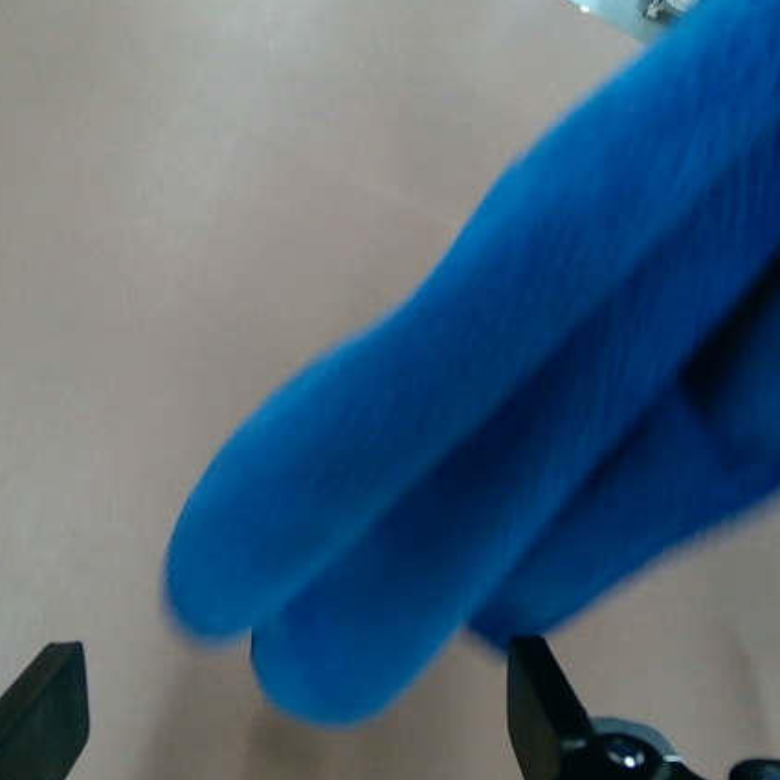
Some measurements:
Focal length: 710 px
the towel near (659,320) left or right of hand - right
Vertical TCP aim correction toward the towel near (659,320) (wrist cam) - up
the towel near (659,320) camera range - 5.8in
